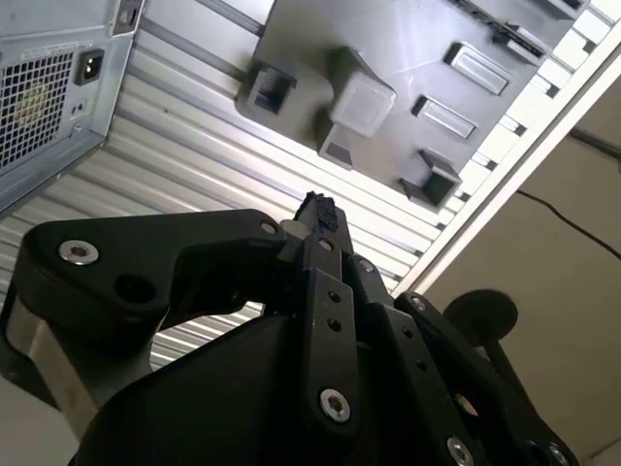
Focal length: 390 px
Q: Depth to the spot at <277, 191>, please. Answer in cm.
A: 38.7
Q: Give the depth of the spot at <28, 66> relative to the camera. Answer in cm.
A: 21.9
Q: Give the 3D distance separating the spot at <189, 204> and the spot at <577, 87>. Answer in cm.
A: 37.9
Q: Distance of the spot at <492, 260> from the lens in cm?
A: 143.2
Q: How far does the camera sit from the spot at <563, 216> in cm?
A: 133.2
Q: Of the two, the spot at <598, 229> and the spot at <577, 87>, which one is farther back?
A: spot at <598, 229>
